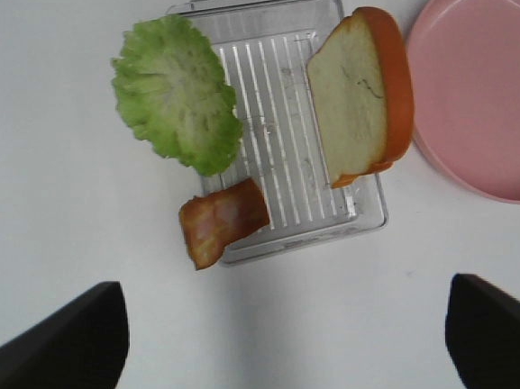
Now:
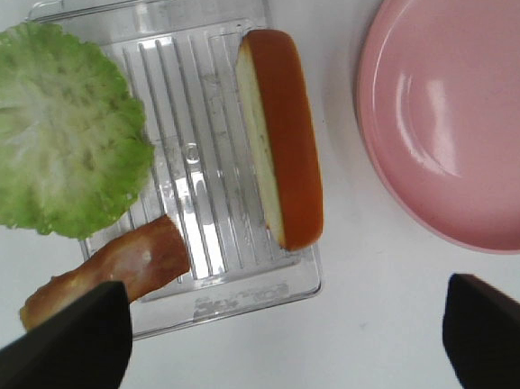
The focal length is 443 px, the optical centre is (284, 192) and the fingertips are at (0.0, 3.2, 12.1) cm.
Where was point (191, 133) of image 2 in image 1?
[270, 114]
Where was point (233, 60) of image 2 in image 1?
[306, 58]
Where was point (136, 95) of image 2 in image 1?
[229, 84]
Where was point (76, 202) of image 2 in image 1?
[200, 150]
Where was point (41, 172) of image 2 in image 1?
[181, 122]
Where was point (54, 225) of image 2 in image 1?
[190, 162]
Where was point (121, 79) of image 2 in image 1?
[222, 69]
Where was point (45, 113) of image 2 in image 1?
[181, 81]
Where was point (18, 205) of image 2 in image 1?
[167, 143]
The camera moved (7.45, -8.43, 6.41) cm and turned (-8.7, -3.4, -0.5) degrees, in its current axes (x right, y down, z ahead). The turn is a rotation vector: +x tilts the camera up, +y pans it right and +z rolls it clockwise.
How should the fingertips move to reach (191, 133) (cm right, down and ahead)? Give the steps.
In image 1: (270, 114)
Lens distortion: small
Without the rotation = (270, 114) rotated by (8.7, 3.4, 0.5) degrees = (297, 42)
Shift in x = 297 − 191 = 106 px
Pixels from centre = 297 − 284 = 13 px
Depth = (focal length × move right − pixels from centre × move ahead) ÷ shift = (443 × 7.45 − 13 × 6.41) ÷ 106 = (3300.35 − 83.33) ÷ 106 = 3217.02 ÷ 106 = 30.3 cm
Right of the camera = (x − centre x) × depth ÷ focal length = (191 − 284) × 30.3 ÷ 443 = -6.4 cm
Down from the camera = (y − centre y) × depth ÷ focal length = (133 − 192) × 30.3 ÷ 443 = -4.0 cm
From the fingertips = (right, down, depth) − fingertips = (-6.4, -4.0, 30.3) − (0.0, 3.2, 12.1) = (-6.4, -7.2, 18.2) cm
Between the fingers? no
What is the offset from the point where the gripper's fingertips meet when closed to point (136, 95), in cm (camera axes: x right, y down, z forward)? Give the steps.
In image 1: (229, 84)
Lens distortion: small
Without the rotation = (229, 84) rotated by (8.7, 3.4, 0.5) degrees = (255, 10)
Shift in x = 255 − 136 = 119 px
Pixels from centre = 255 − 284 = -29 px
Depth = (focal length × move right − pixels from centre × move ahead) ÷ shift = (443 × 7.45 − (-29) × 6.41) ÷ 119 = (3300.35 − (-185.89)) ÷ 119 = 3486.24 ÷ 119 = 29.3 cm
Right of the camera = (x − centre x) × depth ÷ focal length = (136 − 284) × 29.3 ÷ 443 = -9.8 cm
Down from the camera = (y − centre y) × depth ÷ focal length = (95 − 192) × 29.3 ÷ 443 = -6.4 cm
From the fingertips = (right, down, depth) − fingertips = (-9.8, -6.4, 29.3) − (0.0, 3.2, 12.1) = (-9.8, -9.6, 17.2) cm
Between the fingers? no
